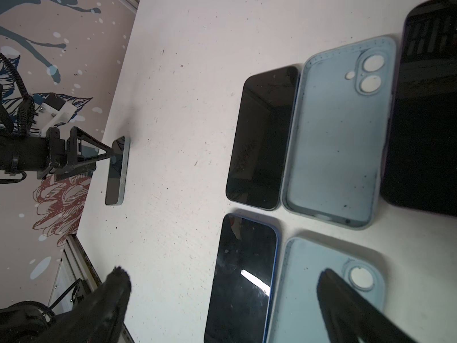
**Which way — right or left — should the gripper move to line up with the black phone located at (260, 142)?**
right

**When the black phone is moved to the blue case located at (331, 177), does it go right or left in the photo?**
right

